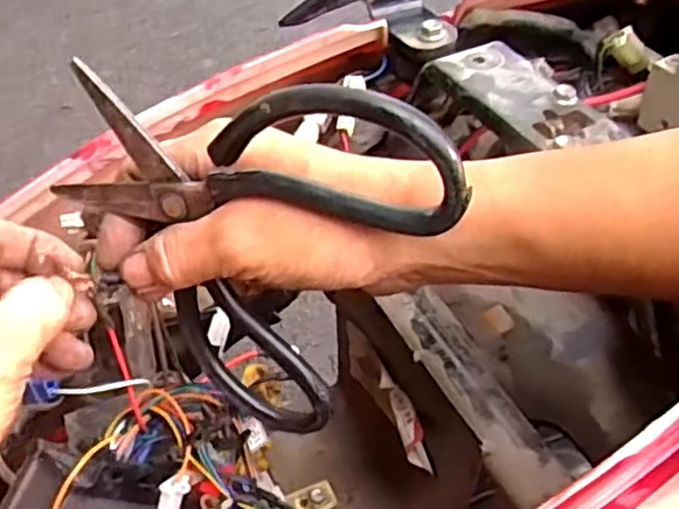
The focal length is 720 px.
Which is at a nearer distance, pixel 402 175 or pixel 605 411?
pixel 402 175

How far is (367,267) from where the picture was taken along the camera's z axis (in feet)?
0.869

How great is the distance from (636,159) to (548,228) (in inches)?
1.37

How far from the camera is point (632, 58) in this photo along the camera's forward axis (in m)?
0.462

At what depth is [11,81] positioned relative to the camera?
166.0 cm

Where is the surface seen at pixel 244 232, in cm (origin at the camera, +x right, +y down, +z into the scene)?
(-3.5, -0.8, 26.6)

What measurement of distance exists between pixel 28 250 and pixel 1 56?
1637 mm

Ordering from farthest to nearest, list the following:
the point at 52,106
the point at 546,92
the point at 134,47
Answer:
1. the point at 134,47
2. the point at 52,106
3. the point at 546,92

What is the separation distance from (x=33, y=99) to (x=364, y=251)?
1.569 m

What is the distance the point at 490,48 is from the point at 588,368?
0.198 m

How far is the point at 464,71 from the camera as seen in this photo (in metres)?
0.392

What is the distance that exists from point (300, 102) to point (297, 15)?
24.7 centimetres

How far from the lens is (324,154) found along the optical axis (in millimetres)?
272

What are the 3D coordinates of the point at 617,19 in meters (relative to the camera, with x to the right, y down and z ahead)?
(0.185, -0.157, 0.480)

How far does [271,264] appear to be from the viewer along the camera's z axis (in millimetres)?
267

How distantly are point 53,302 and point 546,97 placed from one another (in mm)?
254

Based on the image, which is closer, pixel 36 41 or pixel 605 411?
pixel 605 411

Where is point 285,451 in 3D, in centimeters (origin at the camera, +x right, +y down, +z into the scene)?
(-3.8, 14.0, 51.4)

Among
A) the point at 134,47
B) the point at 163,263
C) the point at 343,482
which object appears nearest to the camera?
the point at 163,263

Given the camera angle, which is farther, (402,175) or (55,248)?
(55,248)

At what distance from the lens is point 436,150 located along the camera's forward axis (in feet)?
0.730

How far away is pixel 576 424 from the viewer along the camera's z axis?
0.427 metres

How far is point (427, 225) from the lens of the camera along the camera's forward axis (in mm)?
239
